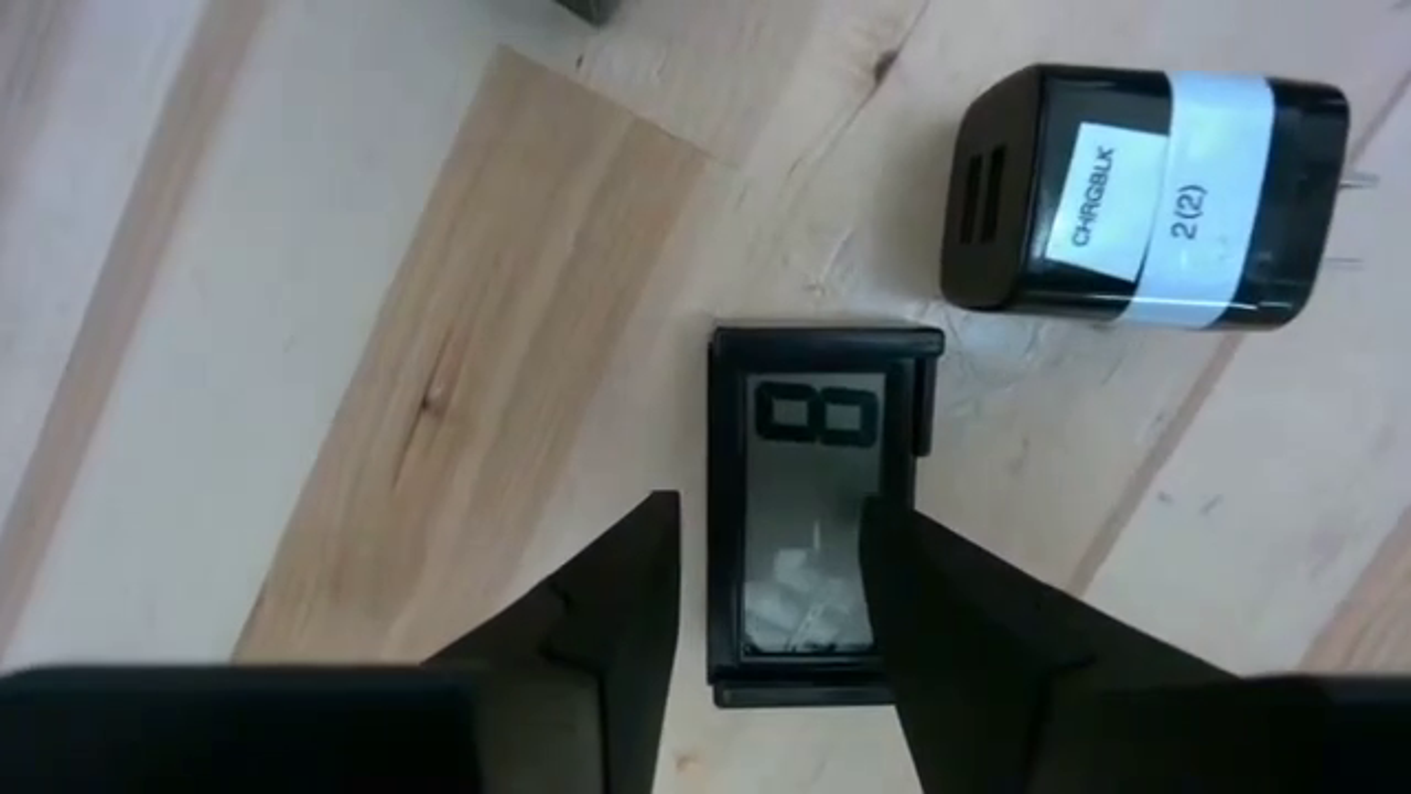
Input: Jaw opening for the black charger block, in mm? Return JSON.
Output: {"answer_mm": 31}
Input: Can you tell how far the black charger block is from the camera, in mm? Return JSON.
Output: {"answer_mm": 87}
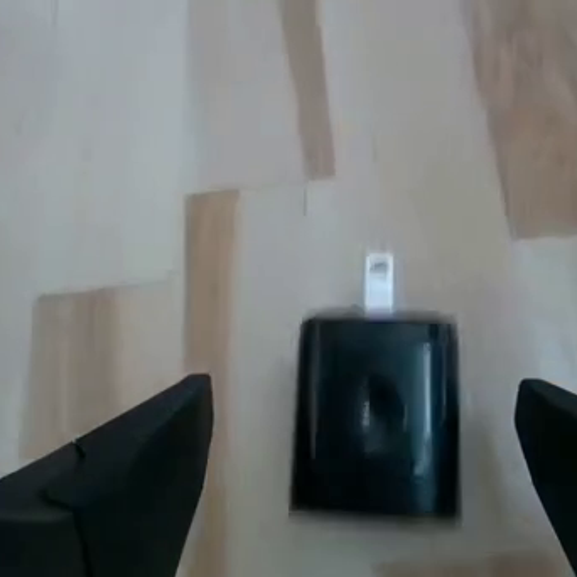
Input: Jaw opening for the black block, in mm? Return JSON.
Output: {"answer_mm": 31}
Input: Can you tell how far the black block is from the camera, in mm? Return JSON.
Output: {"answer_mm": 101}
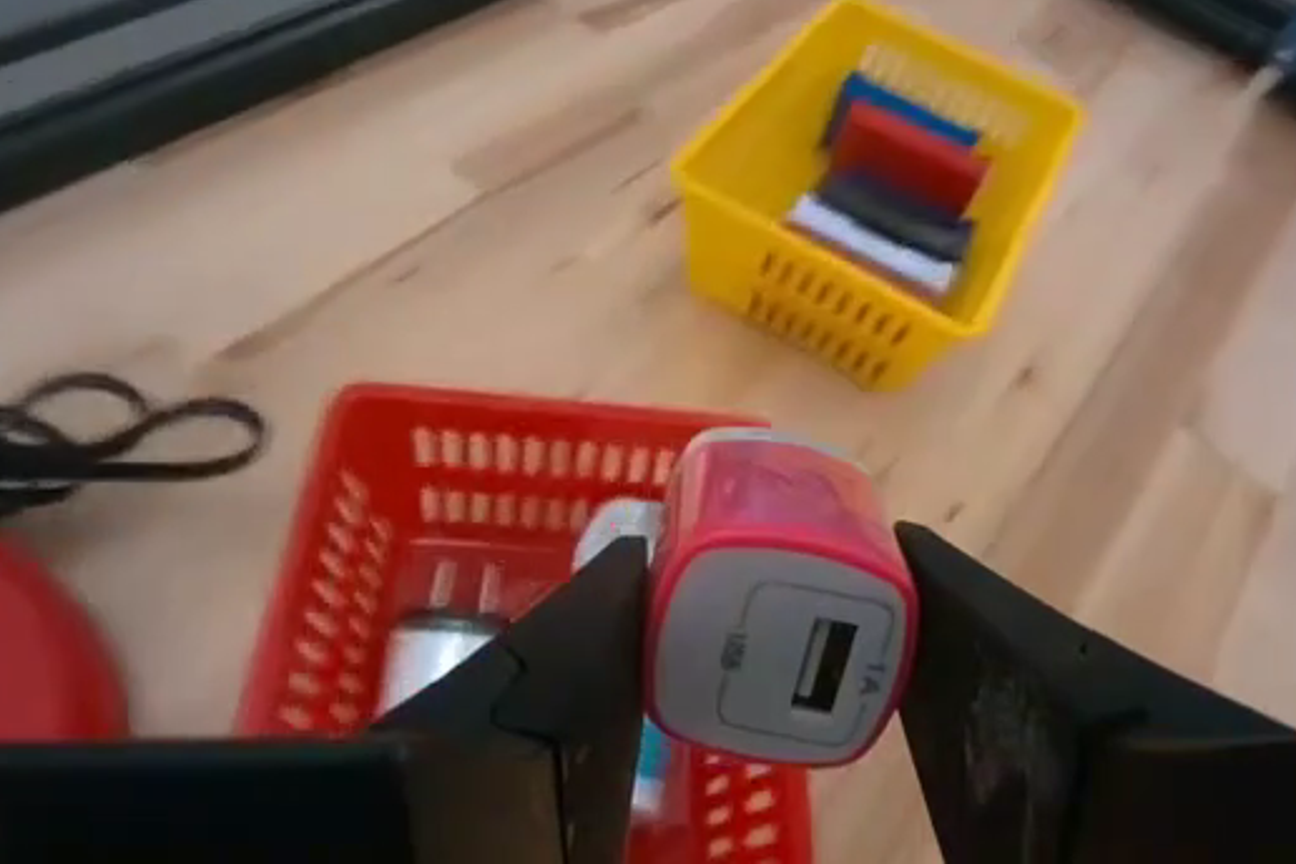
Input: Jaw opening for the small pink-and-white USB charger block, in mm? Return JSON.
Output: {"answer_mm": 28}
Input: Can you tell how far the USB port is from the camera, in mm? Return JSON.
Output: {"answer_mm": 87}
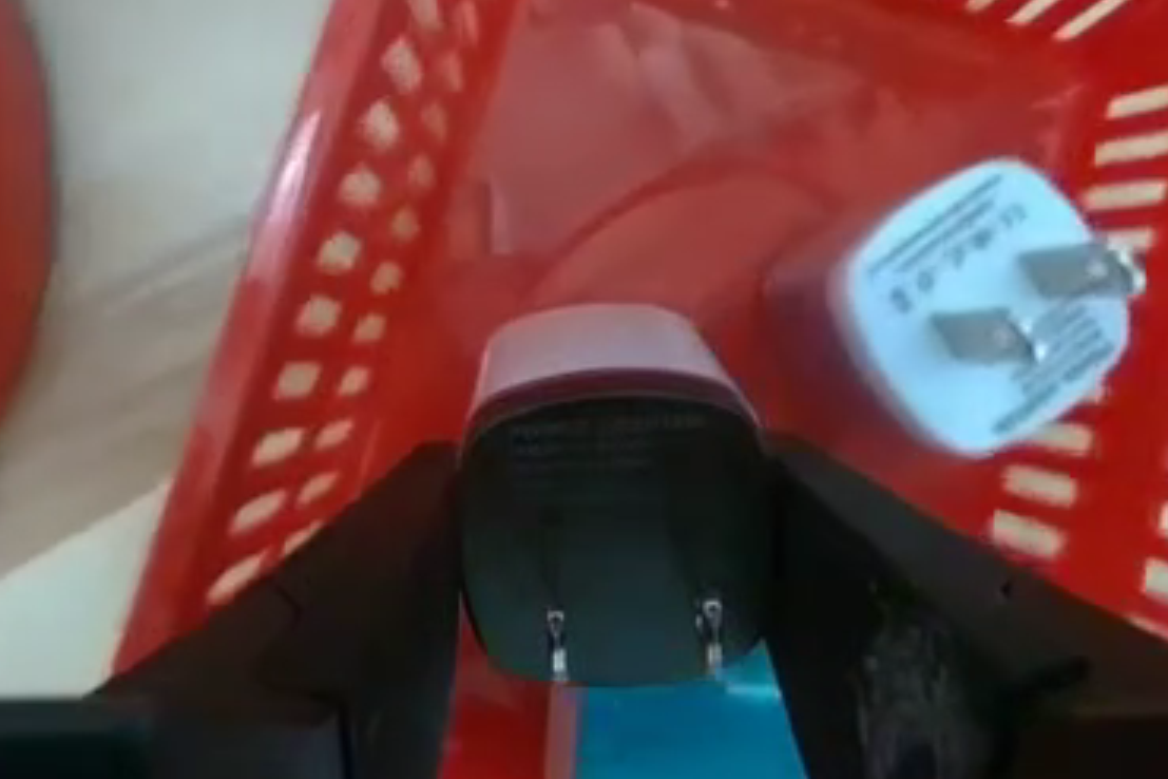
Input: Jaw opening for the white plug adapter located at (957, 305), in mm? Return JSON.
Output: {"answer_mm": 31}
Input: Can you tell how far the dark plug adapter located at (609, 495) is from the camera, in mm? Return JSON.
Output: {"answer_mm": 94}
